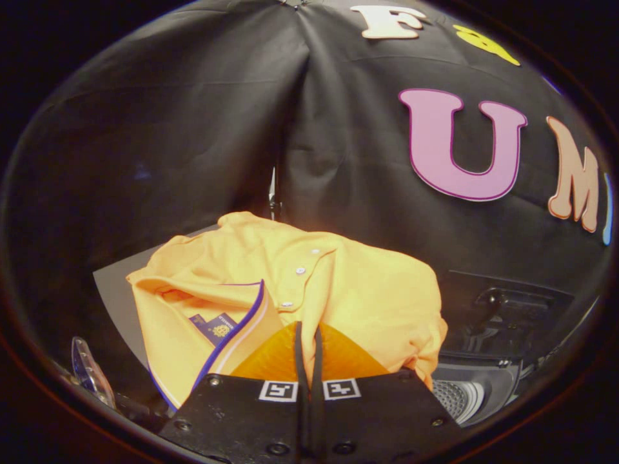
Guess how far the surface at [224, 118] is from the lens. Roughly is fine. 36 cm
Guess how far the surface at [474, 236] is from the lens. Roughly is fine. 40 cm
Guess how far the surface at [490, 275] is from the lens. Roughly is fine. 39 cm
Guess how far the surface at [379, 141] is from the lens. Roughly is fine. 46 cm
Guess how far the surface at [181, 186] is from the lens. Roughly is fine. 36 cm
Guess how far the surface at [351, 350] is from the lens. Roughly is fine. 9 cm
